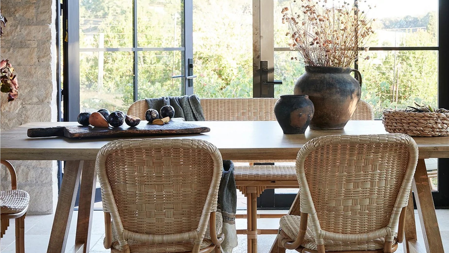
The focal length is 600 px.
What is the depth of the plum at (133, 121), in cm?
281.2
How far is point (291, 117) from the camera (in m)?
2.758
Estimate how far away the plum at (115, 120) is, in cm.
281.4
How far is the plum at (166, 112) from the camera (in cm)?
302.5
